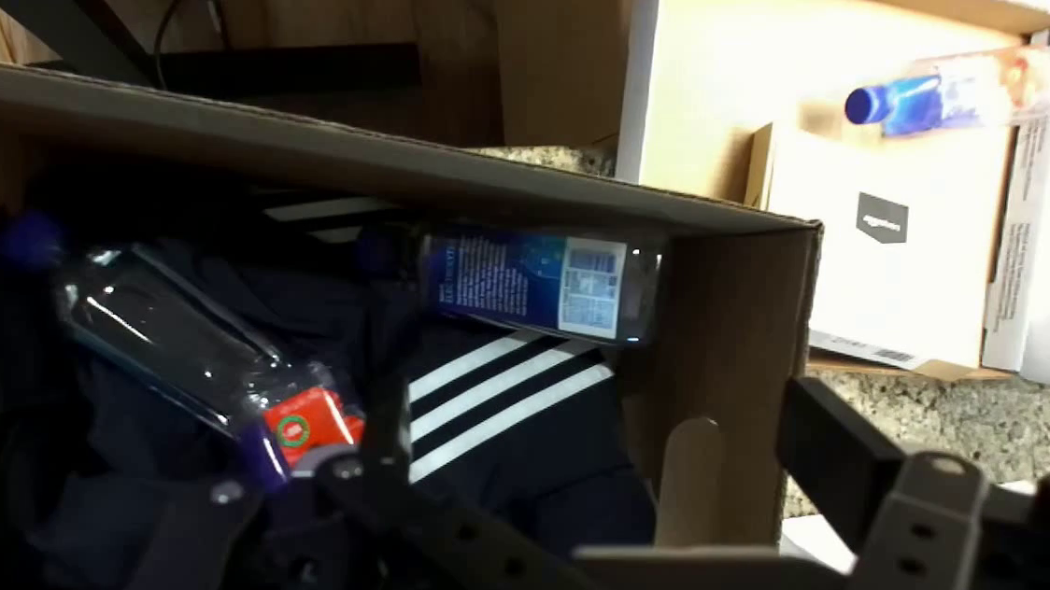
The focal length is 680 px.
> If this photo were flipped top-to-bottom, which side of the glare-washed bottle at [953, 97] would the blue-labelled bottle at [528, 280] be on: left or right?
left
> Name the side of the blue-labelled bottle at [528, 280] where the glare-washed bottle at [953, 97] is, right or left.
right
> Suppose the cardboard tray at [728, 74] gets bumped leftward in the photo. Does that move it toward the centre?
yes
